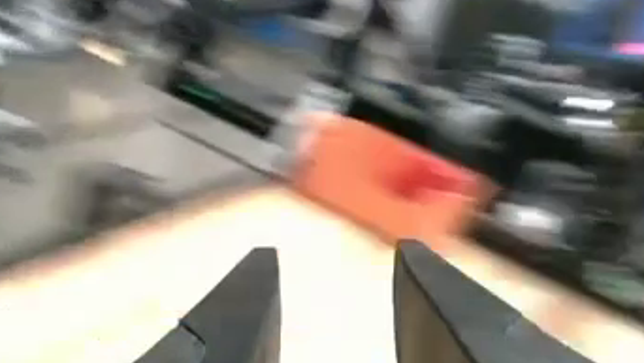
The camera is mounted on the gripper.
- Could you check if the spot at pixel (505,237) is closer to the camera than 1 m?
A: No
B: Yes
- B
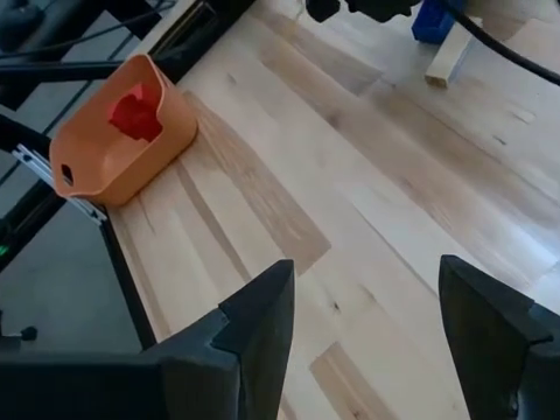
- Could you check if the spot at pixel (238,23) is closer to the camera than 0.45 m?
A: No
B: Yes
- A
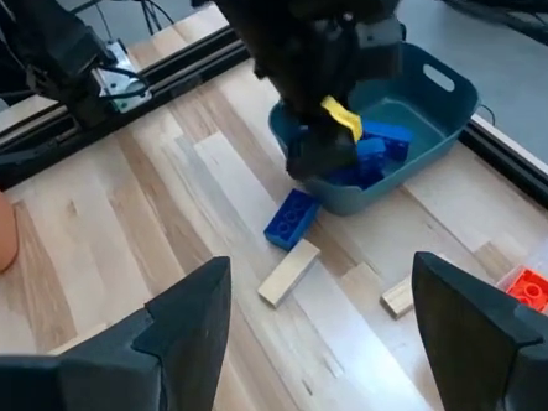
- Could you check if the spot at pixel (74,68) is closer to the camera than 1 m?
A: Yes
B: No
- A
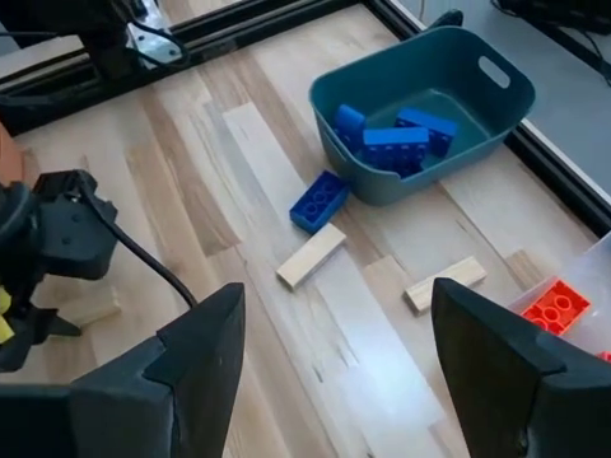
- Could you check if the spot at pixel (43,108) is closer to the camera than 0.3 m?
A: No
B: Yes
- A
